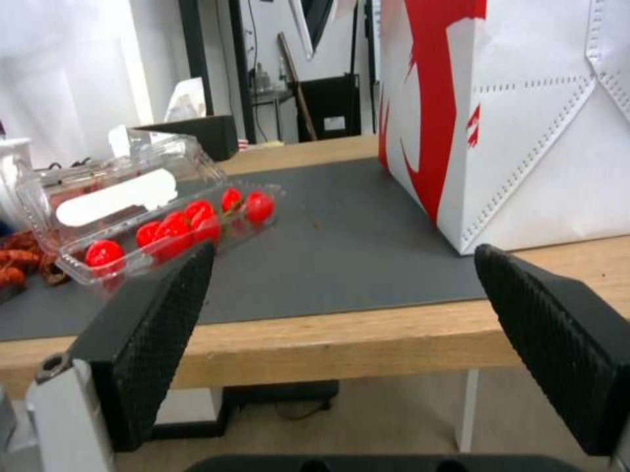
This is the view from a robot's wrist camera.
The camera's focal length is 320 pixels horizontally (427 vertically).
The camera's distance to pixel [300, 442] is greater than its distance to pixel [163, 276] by 1010 mm.
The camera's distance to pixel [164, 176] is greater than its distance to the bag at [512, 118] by 176 mm.
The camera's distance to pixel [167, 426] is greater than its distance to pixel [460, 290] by 942 mm.
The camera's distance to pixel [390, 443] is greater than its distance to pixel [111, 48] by 333 mm.
